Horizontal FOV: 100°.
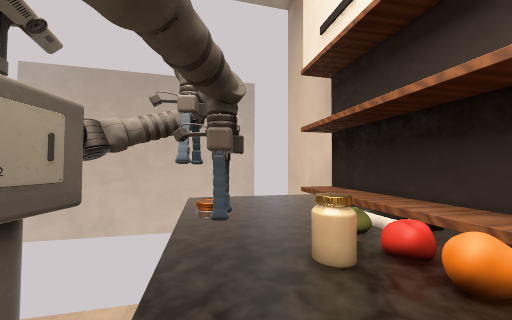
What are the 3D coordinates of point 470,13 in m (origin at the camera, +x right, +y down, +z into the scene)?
(0.587, -0.401, 0.592)

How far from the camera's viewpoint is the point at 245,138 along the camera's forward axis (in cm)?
402.1

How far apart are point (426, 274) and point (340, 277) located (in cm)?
15.5

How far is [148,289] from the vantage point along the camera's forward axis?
0.33 metres

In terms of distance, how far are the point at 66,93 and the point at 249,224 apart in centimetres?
415.8

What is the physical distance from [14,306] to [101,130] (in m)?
0.45

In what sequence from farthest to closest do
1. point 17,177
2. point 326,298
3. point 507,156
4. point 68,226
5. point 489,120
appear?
point 68,226
point 489,120
point 507,156
point 17,177
point 326,298

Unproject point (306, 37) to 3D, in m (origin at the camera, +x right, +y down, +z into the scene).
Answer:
(0.285, -0.690, 1.218)

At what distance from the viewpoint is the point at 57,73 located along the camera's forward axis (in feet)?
10.98

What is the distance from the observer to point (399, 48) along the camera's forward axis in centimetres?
80.7

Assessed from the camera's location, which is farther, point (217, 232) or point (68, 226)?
point (68, 226)

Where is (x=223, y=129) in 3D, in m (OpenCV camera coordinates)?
(-0.061, -0.057, 0.405)

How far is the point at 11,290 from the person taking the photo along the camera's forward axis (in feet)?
1.41

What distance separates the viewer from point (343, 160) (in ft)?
3.68

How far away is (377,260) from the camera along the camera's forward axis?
43.2cm

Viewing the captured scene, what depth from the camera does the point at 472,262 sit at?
0.964ft

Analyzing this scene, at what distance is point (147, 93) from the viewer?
3644mm

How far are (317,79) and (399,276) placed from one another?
146.6cm

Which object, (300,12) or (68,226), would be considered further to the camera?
(68,226)

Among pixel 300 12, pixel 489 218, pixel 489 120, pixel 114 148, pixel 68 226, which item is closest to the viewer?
pixel 489 218

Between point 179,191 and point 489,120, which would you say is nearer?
point 489,120

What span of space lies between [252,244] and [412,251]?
324 mm

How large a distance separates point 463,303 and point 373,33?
0.89m
